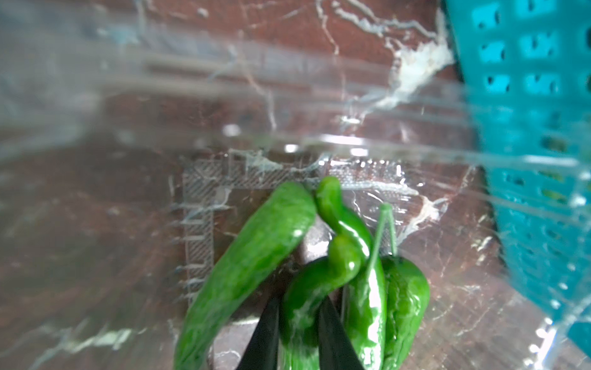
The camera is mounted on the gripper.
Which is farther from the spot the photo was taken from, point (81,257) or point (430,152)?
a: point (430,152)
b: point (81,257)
a
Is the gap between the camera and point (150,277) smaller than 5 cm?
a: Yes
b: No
b
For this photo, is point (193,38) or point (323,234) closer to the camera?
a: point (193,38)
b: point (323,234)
a
